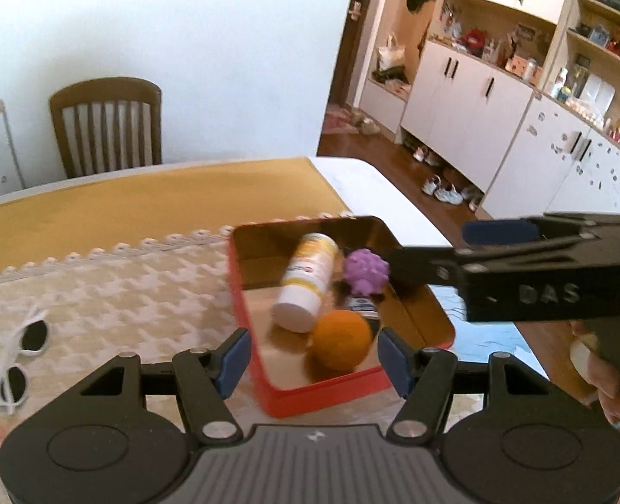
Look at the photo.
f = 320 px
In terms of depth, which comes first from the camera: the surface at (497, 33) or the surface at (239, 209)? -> surface at (239, 209)
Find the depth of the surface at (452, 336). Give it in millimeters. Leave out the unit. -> 276
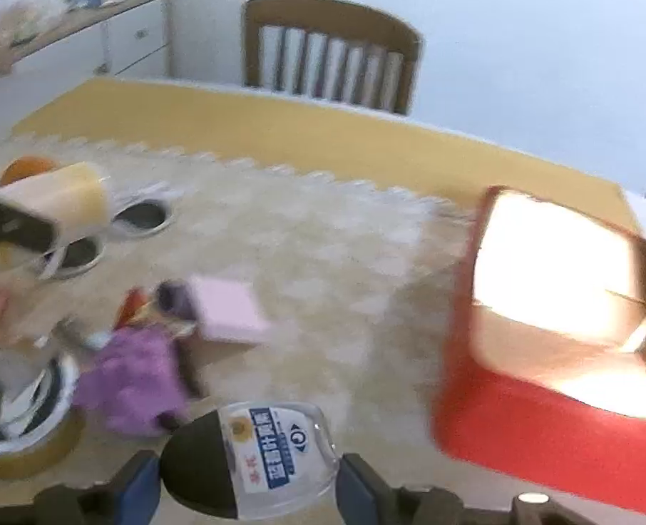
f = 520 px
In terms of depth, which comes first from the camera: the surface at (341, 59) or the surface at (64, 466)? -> surface at (64, 466)
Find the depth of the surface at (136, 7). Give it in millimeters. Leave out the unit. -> 1041
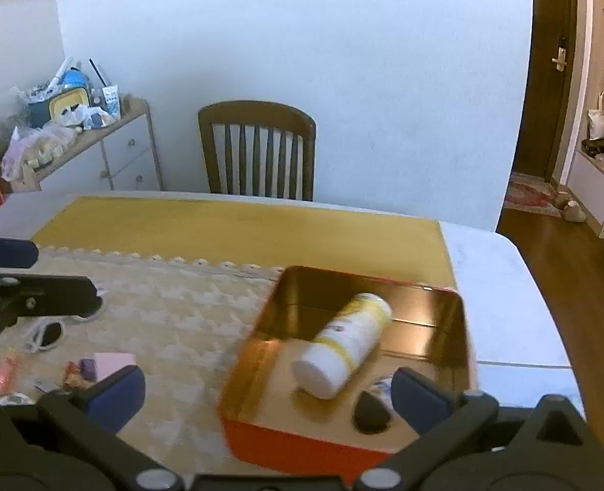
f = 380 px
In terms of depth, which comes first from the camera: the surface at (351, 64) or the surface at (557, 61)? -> surface at (351, 64)
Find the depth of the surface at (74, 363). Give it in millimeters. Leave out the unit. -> 342
